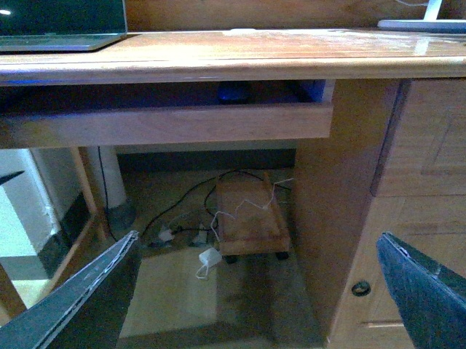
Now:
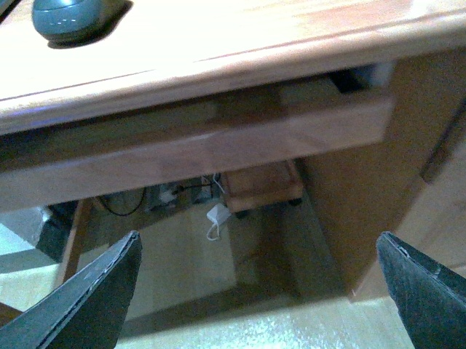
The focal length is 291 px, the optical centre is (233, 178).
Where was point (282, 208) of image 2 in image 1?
[269, 260]
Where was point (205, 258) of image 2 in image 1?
[190, 295]
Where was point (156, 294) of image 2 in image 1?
[136, 320]
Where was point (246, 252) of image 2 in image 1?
[230, 294]
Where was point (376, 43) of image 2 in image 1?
[318, 66]
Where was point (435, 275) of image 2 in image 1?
on the gripper
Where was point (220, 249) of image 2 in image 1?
[205, 288]
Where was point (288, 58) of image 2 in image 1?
[268, 65]
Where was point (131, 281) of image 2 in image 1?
on the gripper
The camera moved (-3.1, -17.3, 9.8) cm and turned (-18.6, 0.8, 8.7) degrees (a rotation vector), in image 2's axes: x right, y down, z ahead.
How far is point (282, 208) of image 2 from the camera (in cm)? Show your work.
Match in image 1: (269, 260)
Lens distortion: small
Corrected for the turn = (269, 260) rotated by (18.6, -0.8, -8.7) degrees = (268, 158)
Disparity in y = 158 − 208 = -50 px
Pixels from centre = 158 − 178 = -20 px
Depth = (focal length × move down − pixels from centre × move ahead) ÷ disparity = (291 × (-17.3) − (-20) × 9.8) ÷ (-50) = (-5034.3 − (-196)) ÷ (-50) = -4838.3 ÷ (-50) = 96.8 cm
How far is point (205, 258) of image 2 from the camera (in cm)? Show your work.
Match in image 1: (190, 295)
Lens distortion: small
Corrected for the turn = (190, 295) rotated by (18.6, -0.8, -8.7) degrees = (199, 200)
Disparity in y = 200 − 258 = -58 px
Pixels from centre = 200 − 178 = 22 px
Depth = (focal length × move down − pixels from centre × move ahead) ÷ disparity = (291 × (-17.3) − 22 × 9.8) ÷ (-58) = (-5034.3 − 215.6) ÷ (-58) = -5249.9 ÷ (-58) = 90.5 cm
